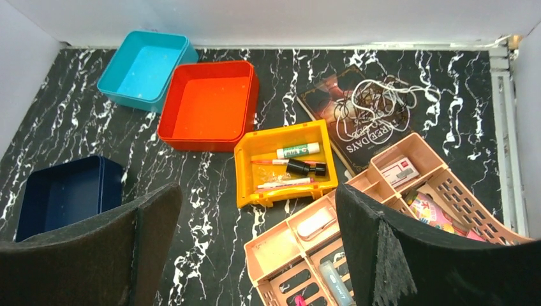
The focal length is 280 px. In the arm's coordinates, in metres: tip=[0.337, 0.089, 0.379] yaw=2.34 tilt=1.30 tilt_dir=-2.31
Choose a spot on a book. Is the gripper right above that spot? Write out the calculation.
Book: pixel (325, 98)
Spot straight below the gripper: (309, 245)
Error right in the image ≈ 0.049 m
Error up in the image ≈ 0.288 m
Image right, in the arm's axes = (cos(yaw), sin(yaw)) = (cos(2.34), sin(2.34)) = (-0.696, 0.718)
Image up, in the arm's axes = (-sin(yaw), cos(yaw)) = (-0.718, -0.696)
Move = error right * image right + error up * image up = 0.049 * (-0.696, 0.718) + 0.288 * (-0.718, -0.696) = (-0.241, -0.165) m
New position = tip + move = (0.337, 0.089) + (-0.241, -0.165) = (0.096, -0.076) m
Distance to move = sqrt((-0.241)^2 + (-0.165)^2) = 0.292 m
Lined up (within 0.02 m)? 0.292 >= 0.02, so no
